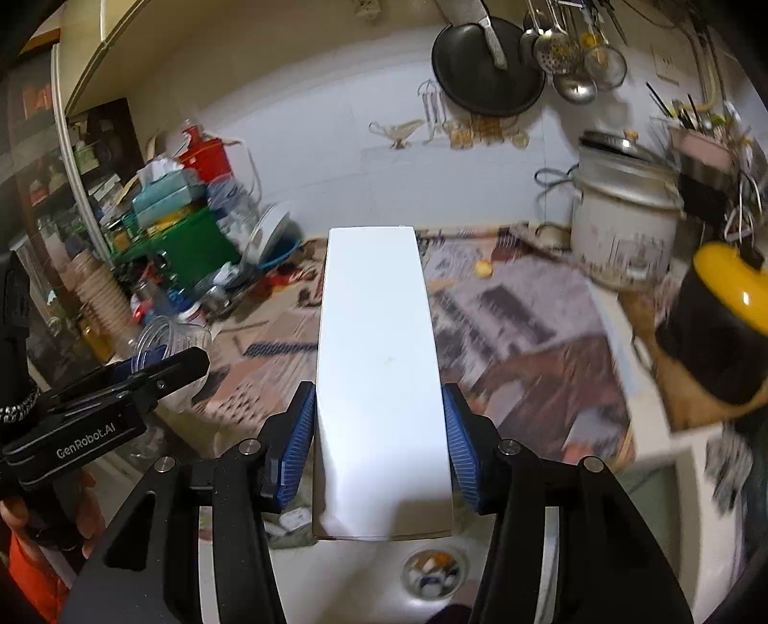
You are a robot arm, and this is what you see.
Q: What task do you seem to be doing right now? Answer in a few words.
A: Gripping and holding a white box
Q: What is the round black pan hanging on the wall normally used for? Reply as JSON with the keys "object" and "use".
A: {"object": "black pan", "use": "frying or cooking food"}
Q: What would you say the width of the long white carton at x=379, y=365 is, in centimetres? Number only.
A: 5.0
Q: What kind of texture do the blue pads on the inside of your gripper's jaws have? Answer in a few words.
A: Fine ridges or lines
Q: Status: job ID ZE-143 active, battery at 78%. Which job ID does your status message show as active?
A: The active job ID is ZE-143.
